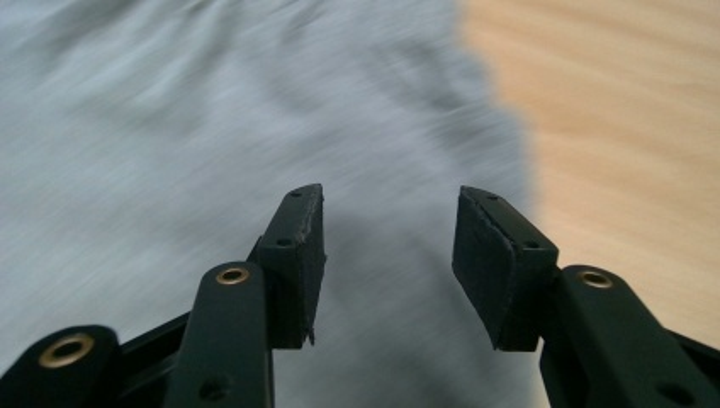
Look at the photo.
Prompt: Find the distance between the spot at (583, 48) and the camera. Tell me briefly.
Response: About 20.7 cm from the camera.

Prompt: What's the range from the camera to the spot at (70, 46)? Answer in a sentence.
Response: I'd estimate 18.0 cm.

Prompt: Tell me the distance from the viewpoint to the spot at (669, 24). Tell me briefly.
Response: About 21.9 cm.

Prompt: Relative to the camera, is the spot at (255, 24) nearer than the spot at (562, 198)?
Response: no

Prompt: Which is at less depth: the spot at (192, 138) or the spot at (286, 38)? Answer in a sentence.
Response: It looks like the spot at (192, 138) is nearer.

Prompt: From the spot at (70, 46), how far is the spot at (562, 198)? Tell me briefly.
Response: Looks like 24.2 cm.

